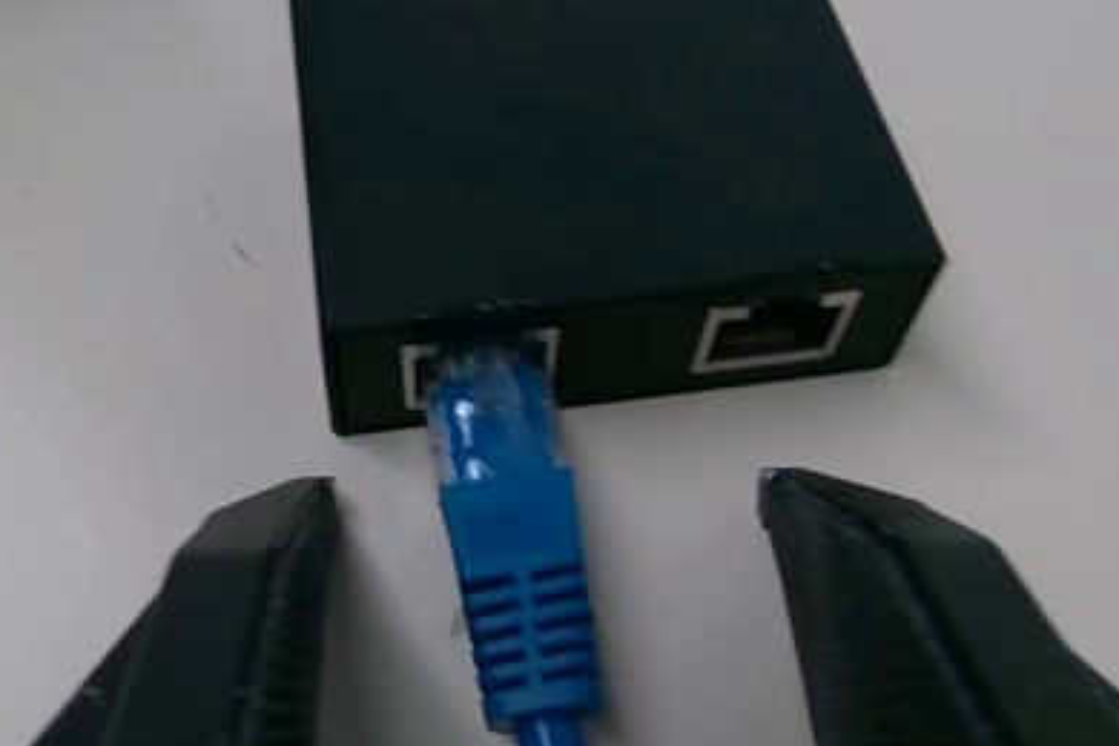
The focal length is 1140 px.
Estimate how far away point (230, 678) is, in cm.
6.7
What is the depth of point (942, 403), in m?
0.109
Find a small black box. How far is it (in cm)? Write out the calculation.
Position in the image: (626, 159)
Opposite edges: (310, 211), (894, 143)
Size in the image = sqrt((894 - 310)^2 + (211 - 143)^2) = 588 px
Physical size ≈ 5.3 cm
Depth = focal length * physical size / size in the image = 1140 * 5.3 / 588 = 10.3 cm
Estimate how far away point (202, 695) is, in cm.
6.6
